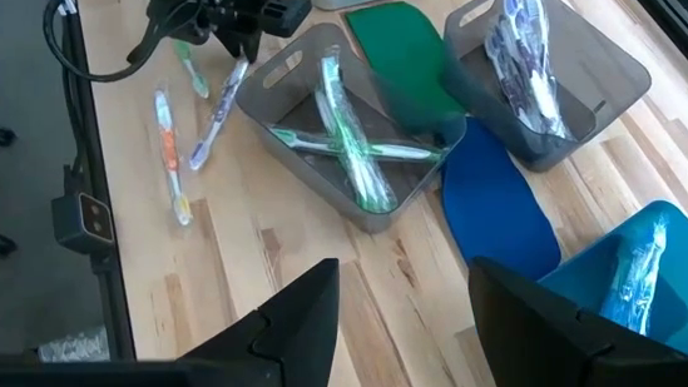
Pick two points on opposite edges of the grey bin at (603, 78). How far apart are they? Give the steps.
Real size ≈ 21.6 cm
Edges: (468, 3), (599, 132)
Size in pixels = √((599 - 468)² + (132 - 3)²) = 184 px
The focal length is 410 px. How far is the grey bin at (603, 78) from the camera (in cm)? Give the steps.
Distance = focal length · real size / size in pixels = 410 · 21.6 / 184 = 48.1 cm
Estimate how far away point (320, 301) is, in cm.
7.9
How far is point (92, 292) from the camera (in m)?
1.18
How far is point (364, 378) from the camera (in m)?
0.37
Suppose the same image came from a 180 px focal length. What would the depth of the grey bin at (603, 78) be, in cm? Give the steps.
Distance = focal length · real size / size in pixels = 180 · 21.6 / 184 = 21.1 cm
